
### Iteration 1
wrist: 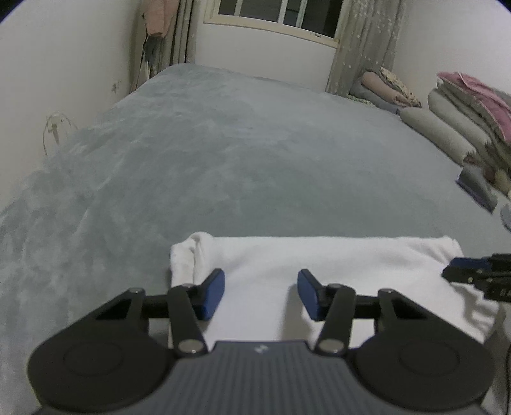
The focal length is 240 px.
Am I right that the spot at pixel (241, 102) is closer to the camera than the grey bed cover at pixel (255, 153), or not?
no
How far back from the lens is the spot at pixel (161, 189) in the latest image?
0.234 m
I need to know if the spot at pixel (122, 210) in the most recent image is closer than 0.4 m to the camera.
yes

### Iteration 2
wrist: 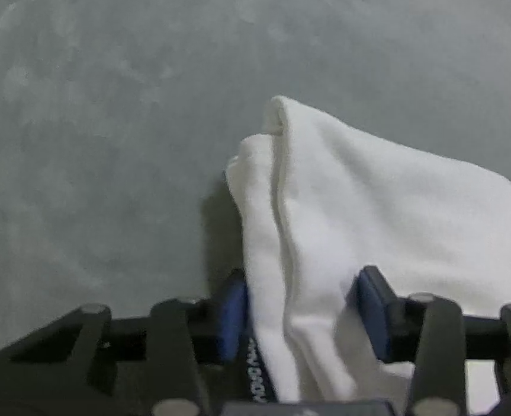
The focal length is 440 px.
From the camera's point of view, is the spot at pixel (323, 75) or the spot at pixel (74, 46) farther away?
the spot at pixel (323, 75)

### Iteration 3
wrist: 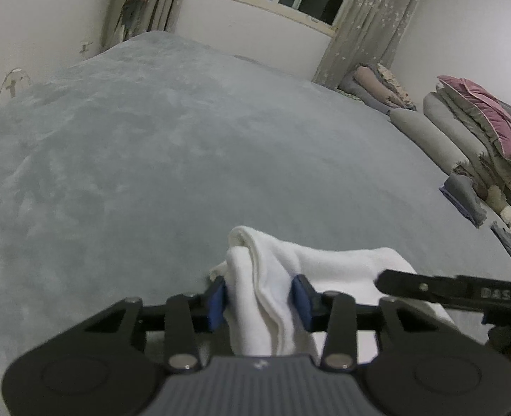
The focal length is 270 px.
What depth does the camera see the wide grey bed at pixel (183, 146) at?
0.285 m

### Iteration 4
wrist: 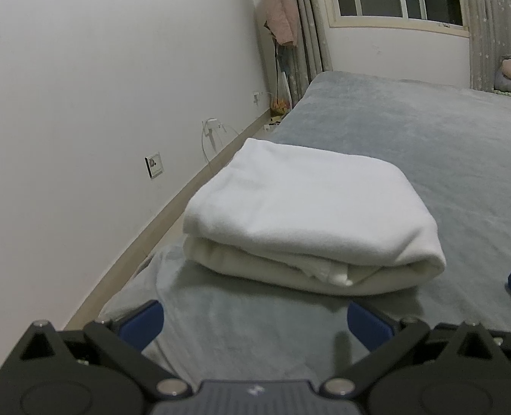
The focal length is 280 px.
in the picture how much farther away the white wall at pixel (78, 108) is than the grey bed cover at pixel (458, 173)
0.365 m
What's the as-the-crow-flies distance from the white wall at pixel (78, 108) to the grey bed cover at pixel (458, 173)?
0.995 m
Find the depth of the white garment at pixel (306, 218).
0.210 m
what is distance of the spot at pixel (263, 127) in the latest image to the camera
2.350 m
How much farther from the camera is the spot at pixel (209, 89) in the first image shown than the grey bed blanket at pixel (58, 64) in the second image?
0.510 m
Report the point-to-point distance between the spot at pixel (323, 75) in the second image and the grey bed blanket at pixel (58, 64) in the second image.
0.175 m
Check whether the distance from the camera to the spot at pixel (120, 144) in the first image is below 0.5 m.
yes
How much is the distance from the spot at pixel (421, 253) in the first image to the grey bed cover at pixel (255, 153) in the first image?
0.266 m
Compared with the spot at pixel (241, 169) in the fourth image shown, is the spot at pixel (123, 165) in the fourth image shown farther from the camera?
yes
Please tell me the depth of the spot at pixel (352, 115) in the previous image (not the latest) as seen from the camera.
0.912 m
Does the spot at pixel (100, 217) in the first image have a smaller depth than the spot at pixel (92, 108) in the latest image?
yes
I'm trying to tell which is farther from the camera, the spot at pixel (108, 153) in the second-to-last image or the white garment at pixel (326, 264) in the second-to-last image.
the spot at pixel (108, 153) in the second-to-last image
